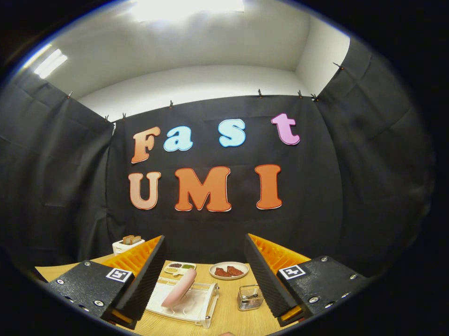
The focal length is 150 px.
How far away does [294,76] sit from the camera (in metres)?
1.61

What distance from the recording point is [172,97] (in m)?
1.38

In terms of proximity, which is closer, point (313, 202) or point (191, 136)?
point (313, 202)

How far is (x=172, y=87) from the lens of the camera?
4.794 feet

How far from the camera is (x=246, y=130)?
0.96m

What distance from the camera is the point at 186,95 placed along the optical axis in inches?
54.97

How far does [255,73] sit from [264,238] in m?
2.02

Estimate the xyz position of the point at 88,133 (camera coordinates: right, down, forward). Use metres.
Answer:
(-1.024, -0.327, 0.802)

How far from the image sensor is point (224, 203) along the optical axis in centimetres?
83.4

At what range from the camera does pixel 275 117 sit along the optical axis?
994mm

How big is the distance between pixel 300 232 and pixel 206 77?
1.95m

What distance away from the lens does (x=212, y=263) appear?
73.0 cm

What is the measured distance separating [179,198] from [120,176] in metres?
0.53

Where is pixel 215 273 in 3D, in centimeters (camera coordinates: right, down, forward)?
(-1.9, 56.1, 54.7)

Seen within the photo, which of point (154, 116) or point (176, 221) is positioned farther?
point (154, 116)

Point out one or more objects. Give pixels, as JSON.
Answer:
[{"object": "round pink plate", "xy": [179, 288]}, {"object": "clear see-through dish rack", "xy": [206, 308]}, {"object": "small shiny wire basket", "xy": [250, 298]}]

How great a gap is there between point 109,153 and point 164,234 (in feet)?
2.82

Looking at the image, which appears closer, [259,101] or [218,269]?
[218,269]
